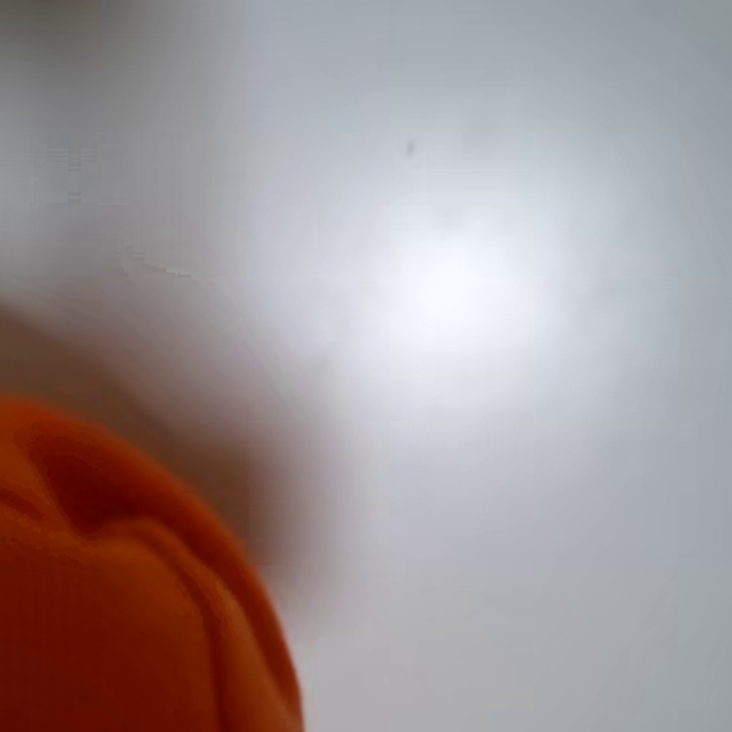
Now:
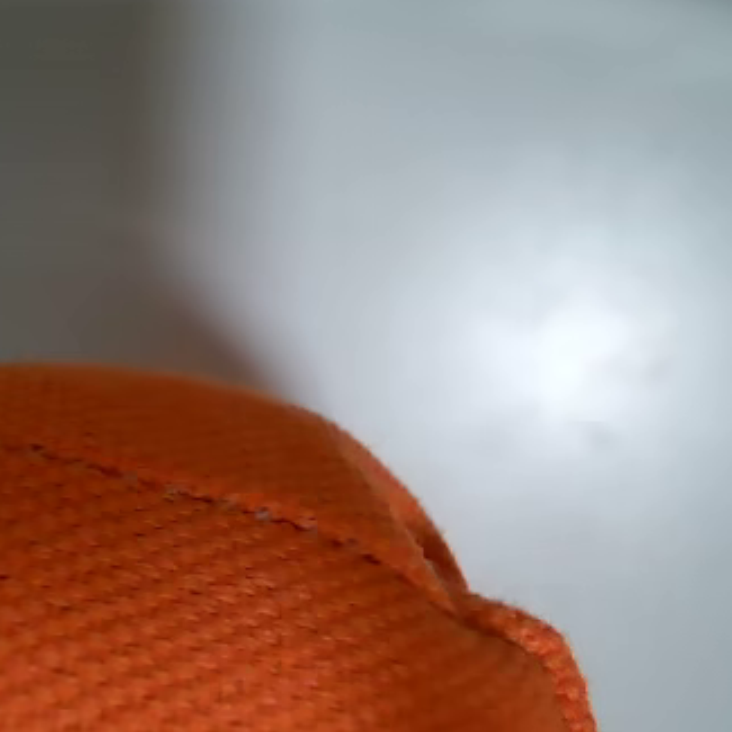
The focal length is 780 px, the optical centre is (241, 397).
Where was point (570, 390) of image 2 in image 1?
[539, 337]
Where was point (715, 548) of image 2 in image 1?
[621, 517]
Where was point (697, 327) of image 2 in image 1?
[680, 299]
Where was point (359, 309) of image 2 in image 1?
[347, 198]
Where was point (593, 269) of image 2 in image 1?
[603, 212]
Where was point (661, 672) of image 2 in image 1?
[534, 621]
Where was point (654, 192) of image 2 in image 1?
[689, 143]
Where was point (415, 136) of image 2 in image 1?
[465, 6]
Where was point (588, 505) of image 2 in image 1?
[519, 455]
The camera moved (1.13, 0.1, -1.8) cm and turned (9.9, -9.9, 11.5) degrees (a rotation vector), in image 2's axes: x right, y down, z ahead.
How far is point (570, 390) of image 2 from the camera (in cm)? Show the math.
In image 1: (539, 337)
Lens distortion: small
Corrected for the turn = (539, 337) rotated by (-9.9, 9.9, -11.5) degrees = (697, 395)
Shift in x = 697 − 570 = 127 px
Pixels from centre = 697 − 241 = 456 px
Depth = (focal length × move right − pixels from centre × move ahead) ÷ shift = (780 × 1.13 − 456 × (-1.8)) ÷ 127 = (881.4 − (-820.8)) ÷ 127 = 1702.2 ÷ 127 = 13.4 cm
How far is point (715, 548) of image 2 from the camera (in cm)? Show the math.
In image 1: (621, 517)
Lens distortion: small
Corrected for the turn = (621, 517) rotated by (-9.9, 9.9, -11.5) degrees = (858, 575)
Shift in x = 858 − 715 = 143 px
Pixels from centre = 858 − 241 = 617 px
Depth = (focal length × move right − pixels from centre × move ahead) ÷ shift = (780 × 1.13 − 617 × (-1.8)) ÷ 143 = (881.4 − (-1110.6)) ÷ 143 = 1992 ÷ 143 = 13.9 cm
